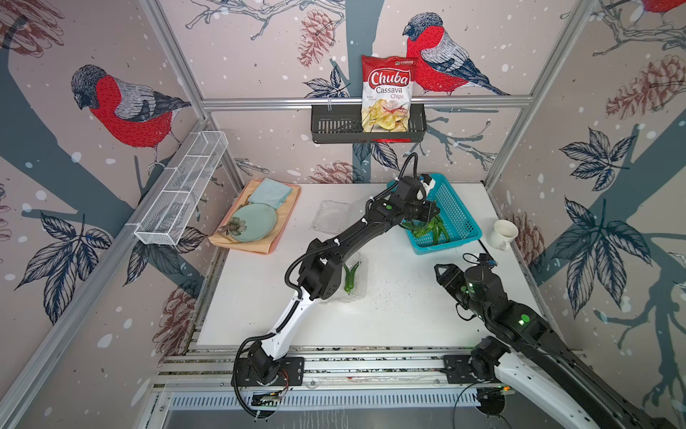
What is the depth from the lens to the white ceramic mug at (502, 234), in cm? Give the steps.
Opposite edges: (496, 247), (509, 221)
True span ≈ 11.1 cm
Apparent span = sqrt((509 - 496)^2 + (247 - 221)^2) = 29 px
Focal length ≈ 260 px
Depth = focal length * true span / apparent span = 260 * 11.1 / 29 = 99.5 cm
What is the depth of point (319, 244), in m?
0.605
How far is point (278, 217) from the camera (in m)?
1.090
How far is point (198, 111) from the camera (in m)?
0.942
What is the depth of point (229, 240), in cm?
102.6
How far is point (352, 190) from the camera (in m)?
1.261
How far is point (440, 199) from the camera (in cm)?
112.8
